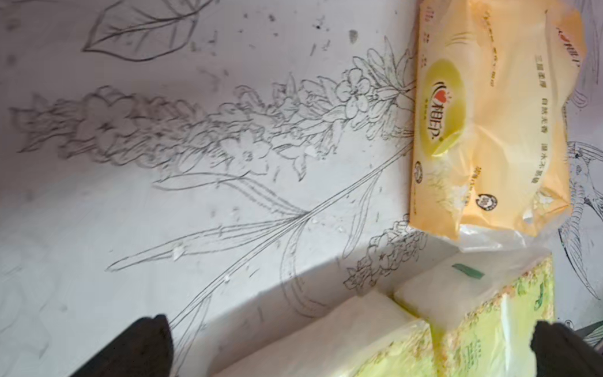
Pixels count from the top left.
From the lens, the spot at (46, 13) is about 5.4 inches away.
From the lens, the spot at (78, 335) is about 6.4 inches away.
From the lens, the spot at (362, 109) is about 7.6 inches away.
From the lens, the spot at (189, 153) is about 6.5 inches away.
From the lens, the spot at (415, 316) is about 8.0 inches away.
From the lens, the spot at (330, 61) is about 7.1 inches away.
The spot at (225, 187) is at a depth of 6.8 inches.
